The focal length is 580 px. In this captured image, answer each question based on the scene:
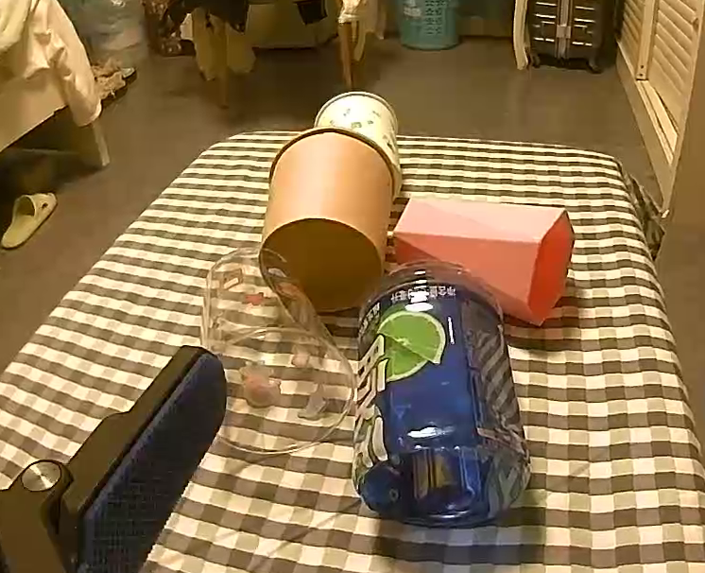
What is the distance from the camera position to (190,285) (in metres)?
0.383

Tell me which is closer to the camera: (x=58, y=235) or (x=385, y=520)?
(x=385, y=520)

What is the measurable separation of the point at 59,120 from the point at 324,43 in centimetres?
126.2

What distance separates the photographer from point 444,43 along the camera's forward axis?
233.7 cm

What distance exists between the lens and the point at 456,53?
2296 mm

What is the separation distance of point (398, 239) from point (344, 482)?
0.496 ft

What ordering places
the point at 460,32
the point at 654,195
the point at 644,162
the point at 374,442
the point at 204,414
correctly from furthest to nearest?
the point at 460,32, the point at 644,162, the point at 654,195, the point at 374,442, the point at 204,414

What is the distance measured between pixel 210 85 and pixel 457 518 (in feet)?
7.402

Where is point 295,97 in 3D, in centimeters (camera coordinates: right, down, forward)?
(-22.0, -66.6, 202.1)

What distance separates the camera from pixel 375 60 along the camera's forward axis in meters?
2.285

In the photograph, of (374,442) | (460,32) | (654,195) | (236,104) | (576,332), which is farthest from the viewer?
(460,32)

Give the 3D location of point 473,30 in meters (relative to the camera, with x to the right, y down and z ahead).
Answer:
(0.529, -1.153, 2.416)

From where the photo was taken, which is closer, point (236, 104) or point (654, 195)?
point (654, 195)

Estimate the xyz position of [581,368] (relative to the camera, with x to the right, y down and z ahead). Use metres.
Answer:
(0.118, 0.046, 0.289)

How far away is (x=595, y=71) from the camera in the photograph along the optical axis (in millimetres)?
2058

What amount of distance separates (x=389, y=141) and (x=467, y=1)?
89.50 inches

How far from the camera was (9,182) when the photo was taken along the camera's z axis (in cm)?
162.1

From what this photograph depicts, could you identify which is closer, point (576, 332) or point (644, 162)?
point (576, 332)

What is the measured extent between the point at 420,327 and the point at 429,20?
92.49 inches

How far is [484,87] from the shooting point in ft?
6.501

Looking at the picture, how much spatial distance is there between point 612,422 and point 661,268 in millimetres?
991

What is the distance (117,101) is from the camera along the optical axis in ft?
7.135

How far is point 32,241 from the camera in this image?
139.6 centimetres
